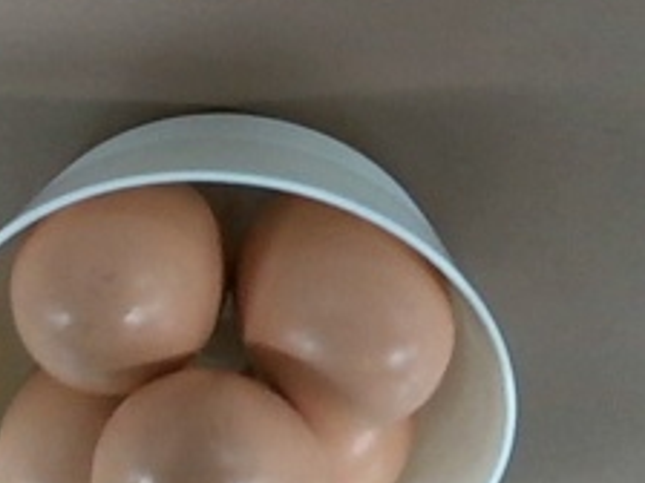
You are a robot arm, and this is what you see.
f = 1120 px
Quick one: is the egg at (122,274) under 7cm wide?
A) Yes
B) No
A
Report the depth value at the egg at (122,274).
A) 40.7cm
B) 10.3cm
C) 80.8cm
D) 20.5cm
D
